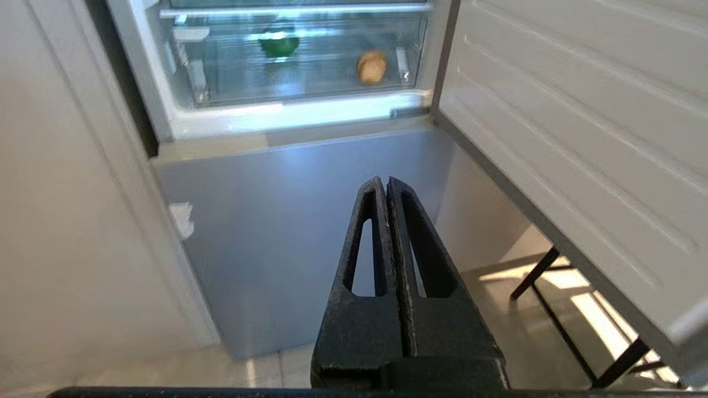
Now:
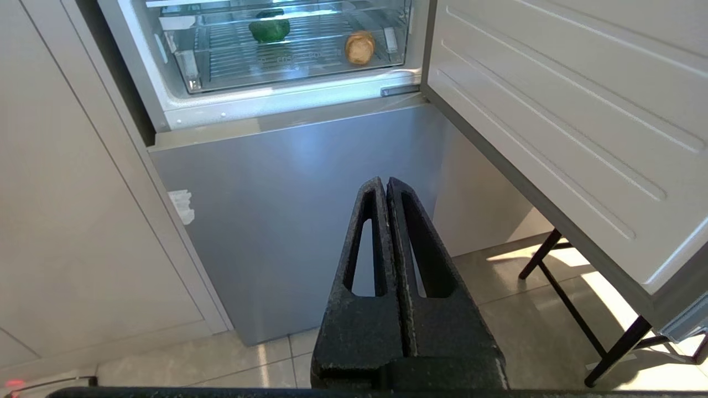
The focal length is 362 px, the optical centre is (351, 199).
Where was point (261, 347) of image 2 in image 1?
[250, 362]
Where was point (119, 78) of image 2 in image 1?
[124, 85]
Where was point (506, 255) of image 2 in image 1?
[498, 274]
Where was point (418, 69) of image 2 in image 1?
[429, 92]
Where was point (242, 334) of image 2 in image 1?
[230, 348]
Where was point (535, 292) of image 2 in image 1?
[525, 313]
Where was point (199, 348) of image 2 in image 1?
[185, 362]
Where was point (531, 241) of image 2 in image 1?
[523, 261]
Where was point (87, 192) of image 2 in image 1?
[80, 200]
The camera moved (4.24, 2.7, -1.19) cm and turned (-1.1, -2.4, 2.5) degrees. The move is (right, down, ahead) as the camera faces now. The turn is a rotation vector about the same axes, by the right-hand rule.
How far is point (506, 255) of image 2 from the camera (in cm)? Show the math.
Same point in image 1: (498, 274)
Lens distortion: small
With the camera's turn undone = (498, 274) rotated by (1.1, 2.4, -2.5) degrees = (518, 261)
Parallax in x = 518 − 506 = 12 px
Pixels from centre = 518 − 351 = 167 px
Depth = (focal length × move right − pixels from centre × move ahead) ÷ parallax = (362 × 4.24 − 167 × (-1.19)) ÷ 12 = (1534.88 − (-198.73)) ÷ 12 = 1733.61 ÷ 12 = 144.5 cm
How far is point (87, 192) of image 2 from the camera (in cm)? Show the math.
Same point in image 1: (80, 200)
Lens distortion: small
With the camera's turn undone = (80, 200) rotated by (1.1, 2.4, -2.5) degrees = (103, 204)
Parallax in x = 103 − 87 = 16 px
Pixels from centre = 103 − 351 = -248 px
Depth = (focal length × move right − pixels from centre × move ahead) ÷ parallax = (362 × 4.24 − (-248) × (-1.19)) ÷ 16 = (1534.88 − 295.12) ÷ 16 = 1239.76 ÷ 16 = 77.5 cm
